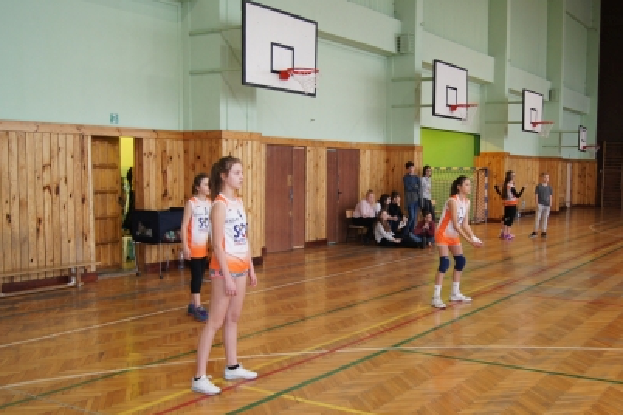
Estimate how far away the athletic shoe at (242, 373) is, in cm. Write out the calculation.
Edges: (223, 373), (257, 372)
True size across the view ≈ 25.7 cm
Apparent size = √((257 - 223)² + (373 - 372)²) = 34 px
Focal length ≈ 700 px
Depth = focal length · true size / apparent size = 700 · 25.7 / 34 = 529.1 cm
